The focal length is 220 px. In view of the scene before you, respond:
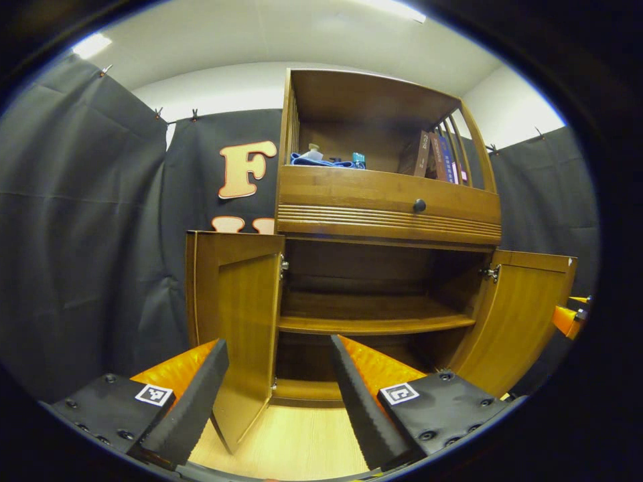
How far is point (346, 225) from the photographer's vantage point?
431 millimetres

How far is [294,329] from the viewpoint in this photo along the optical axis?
45.5cm

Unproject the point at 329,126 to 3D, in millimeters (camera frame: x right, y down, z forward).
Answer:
(58, -559, 795)

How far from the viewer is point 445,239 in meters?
0.45

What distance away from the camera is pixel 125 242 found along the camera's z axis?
0.58m

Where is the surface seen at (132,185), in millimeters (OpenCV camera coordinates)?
(-788, -281, 606)

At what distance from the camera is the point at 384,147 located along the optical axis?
0.82m

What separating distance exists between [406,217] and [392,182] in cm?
9.2

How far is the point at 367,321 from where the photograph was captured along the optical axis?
0.52 meters

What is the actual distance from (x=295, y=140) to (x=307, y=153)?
0.14 m

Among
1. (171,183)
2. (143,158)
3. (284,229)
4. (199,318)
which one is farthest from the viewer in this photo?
(171,183)

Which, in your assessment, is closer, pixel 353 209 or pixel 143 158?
pixel 353 209

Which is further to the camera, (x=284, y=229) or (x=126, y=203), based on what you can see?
(x=126, y=203)

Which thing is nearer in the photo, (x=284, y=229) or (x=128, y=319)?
(x=284, y=229)

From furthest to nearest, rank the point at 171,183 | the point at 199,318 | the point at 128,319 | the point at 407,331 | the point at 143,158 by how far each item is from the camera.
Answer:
1. the point at 171,183
2. the point at 143,158
3. the point at 128,319
4. the point at 407,331
5. the point at 199,318

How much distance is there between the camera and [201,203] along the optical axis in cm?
90.6

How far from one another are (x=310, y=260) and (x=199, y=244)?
636mm

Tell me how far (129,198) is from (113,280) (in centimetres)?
40.3

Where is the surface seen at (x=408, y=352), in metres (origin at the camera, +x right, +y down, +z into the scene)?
(0.414, 0.542, 0.761)

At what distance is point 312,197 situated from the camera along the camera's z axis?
16.92 inches

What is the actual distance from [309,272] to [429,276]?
53.0cm

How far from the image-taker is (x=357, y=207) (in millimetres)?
434

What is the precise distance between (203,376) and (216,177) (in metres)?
1.05
